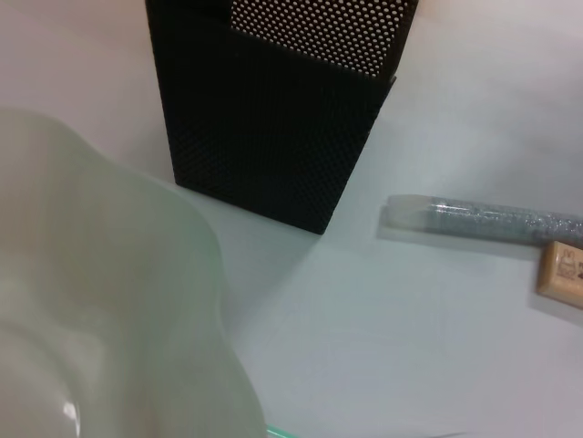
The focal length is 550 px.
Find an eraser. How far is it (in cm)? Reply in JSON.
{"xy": [561, 262], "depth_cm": 24.0}
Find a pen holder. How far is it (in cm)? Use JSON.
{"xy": [276, 86], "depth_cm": 16.6}
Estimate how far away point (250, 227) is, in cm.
24.8
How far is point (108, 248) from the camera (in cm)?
20.8
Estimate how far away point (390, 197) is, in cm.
26.0
